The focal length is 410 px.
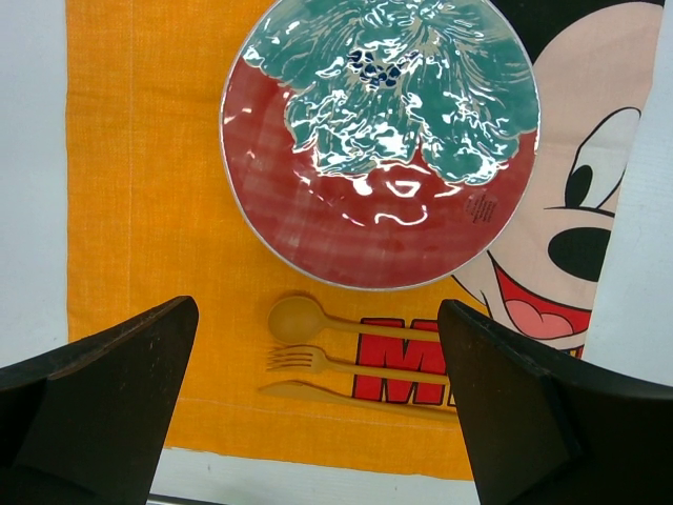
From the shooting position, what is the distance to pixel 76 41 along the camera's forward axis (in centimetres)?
29.0

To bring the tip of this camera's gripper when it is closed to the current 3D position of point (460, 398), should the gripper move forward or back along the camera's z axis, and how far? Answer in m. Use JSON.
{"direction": "back", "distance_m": 0.023}

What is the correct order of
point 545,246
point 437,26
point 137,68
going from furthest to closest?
point 545,246 > point 137,68 > point 437,26

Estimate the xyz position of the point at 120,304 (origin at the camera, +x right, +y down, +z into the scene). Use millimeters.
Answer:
(-170, 37, 328)

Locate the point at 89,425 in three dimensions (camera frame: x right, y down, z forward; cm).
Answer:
(-5.1, 3.5, 8.6)

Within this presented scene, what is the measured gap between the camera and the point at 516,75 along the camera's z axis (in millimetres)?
269

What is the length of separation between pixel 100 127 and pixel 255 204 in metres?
0.132

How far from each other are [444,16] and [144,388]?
0.278m

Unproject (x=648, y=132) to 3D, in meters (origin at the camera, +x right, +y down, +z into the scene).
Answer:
(0.231, -0.093, 0.296)

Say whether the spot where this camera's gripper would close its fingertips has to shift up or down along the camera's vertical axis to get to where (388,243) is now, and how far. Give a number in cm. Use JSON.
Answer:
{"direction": "up", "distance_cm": 2.8}

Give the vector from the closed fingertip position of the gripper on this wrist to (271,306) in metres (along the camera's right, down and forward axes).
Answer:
(-0.042, 0.021, 0.176)

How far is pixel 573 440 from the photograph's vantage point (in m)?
0.067

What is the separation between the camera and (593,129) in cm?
29.5

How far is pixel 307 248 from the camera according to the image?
0.976 ft

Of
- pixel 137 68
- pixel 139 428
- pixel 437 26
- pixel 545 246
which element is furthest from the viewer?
pixel 545 246

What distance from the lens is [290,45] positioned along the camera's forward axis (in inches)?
10.73

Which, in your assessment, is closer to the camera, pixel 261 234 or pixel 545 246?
pixel 261 234

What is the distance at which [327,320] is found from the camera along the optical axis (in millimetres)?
325

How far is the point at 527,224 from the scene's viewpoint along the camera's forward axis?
0.310m

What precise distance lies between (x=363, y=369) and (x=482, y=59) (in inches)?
9.58

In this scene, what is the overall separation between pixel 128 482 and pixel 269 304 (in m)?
0.224

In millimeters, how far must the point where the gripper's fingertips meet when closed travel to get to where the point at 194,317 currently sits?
46

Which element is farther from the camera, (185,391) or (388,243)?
(185,391)

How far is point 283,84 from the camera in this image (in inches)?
11.05

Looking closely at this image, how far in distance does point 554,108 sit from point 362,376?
248 millimetres

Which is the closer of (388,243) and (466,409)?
(466,409)

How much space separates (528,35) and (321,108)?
15.3 cm
